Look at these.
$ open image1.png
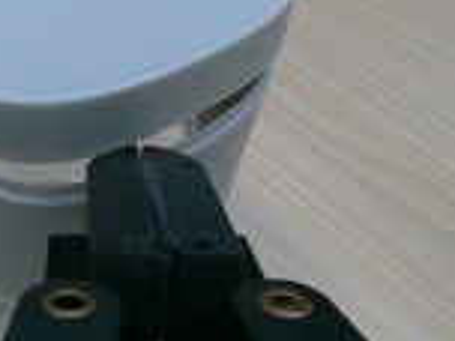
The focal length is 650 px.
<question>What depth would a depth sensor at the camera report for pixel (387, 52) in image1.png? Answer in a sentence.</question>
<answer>That's 31.6 cm.</answer>
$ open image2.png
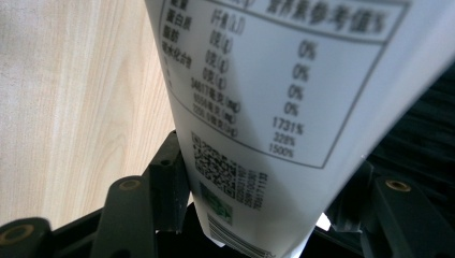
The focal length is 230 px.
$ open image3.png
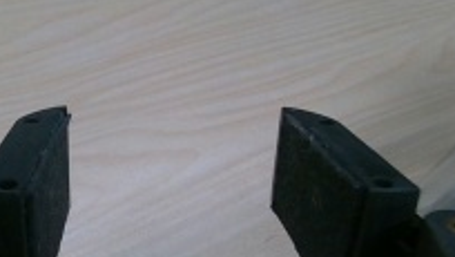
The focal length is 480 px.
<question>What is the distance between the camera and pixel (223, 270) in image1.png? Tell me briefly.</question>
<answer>7.8 cm, roughly.</answer>
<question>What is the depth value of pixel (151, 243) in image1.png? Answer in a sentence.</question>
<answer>Its depth is about 7.8 cm.</answer>
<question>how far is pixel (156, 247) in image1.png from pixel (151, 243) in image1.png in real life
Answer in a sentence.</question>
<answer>I get 0.1 cm.</answer>
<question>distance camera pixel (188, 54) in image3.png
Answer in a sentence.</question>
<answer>It's roughly 31.2 cm from the lens.</answer>
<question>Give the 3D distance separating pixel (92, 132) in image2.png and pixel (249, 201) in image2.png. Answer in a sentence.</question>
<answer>The distance is about 17.5 cm.</answer>
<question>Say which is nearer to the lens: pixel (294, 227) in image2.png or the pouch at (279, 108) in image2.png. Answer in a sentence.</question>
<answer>The closer one is the pouch at (279, 108) in image2.png.</answer>
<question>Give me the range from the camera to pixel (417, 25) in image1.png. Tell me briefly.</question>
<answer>Approximately 33.5 cm.</answer>
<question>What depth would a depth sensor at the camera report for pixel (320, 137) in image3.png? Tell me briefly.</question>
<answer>Approximately 10.3 cm.</answer>
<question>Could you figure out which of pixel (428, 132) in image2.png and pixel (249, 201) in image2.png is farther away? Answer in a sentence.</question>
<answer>My answer is pixel (428, 132) in image2.png.</answer>
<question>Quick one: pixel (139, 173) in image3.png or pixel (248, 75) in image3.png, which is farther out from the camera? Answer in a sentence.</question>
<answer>Pixel (248, 75) in image3.png, it's more distant.</answer>
